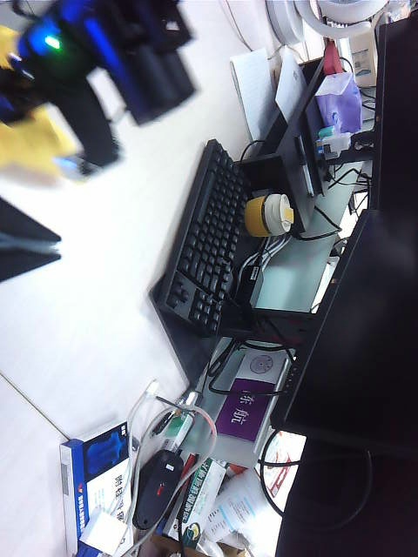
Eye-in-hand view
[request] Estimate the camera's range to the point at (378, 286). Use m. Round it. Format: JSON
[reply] {"estimate_m": 0.61}
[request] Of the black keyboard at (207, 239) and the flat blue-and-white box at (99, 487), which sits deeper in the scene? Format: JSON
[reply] {"estimate": "black keyboard"}
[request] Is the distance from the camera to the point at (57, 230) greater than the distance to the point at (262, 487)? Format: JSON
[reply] {"estimate": false}
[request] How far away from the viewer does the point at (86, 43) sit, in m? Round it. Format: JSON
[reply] {"estimate_m": 0.31}
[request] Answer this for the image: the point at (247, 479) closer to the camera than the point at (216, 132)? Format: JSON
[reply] {"estimate": true}
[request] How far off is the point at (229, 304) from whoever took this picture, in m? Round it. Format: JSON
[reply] {"estimate_m": 0.75}
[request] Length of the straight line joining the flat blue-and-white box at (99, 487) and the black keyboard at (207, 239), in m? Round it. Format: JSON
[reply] {"estimate_m": 0.42}
